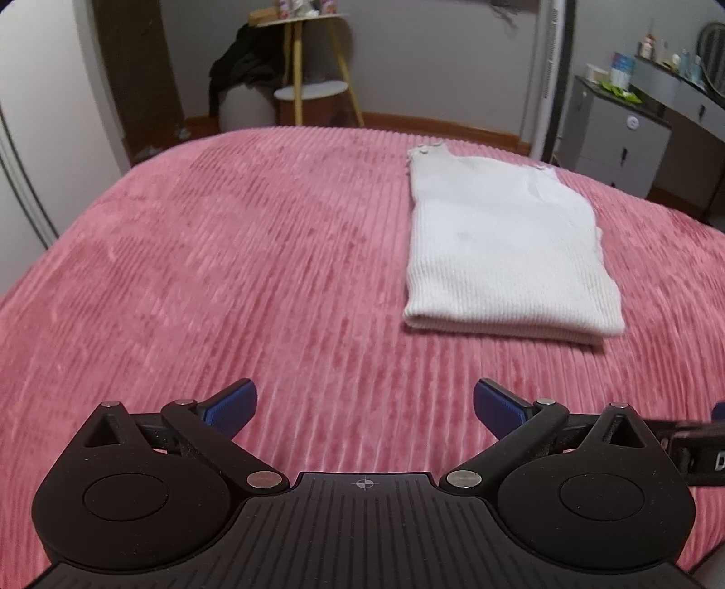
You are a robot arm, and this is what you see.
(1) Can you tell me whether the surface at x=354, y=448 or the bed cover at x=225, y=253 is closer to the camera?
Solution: The surface at x=354, y=448 is in front.
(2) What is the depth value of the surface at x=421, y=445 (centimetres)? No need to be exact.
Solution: Estimated at 23 centimetres.
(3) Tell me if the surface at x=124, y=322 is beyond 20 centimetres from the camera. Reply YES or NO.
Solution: YES.
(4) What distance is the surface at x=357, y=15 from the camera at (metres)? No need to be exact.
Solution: 1.34 metres or so.
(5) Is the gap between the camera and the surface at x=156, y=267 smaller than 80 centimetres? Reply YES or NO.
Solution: YES.
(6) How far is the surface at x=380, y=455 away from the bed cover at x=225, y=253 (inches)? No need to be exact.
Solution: 11 inches
